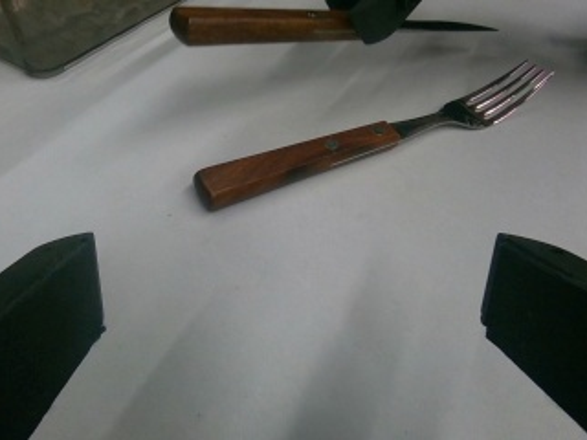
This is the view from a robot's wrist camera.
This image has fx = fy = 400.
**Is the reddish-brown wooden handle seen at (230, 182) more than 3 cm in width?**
No

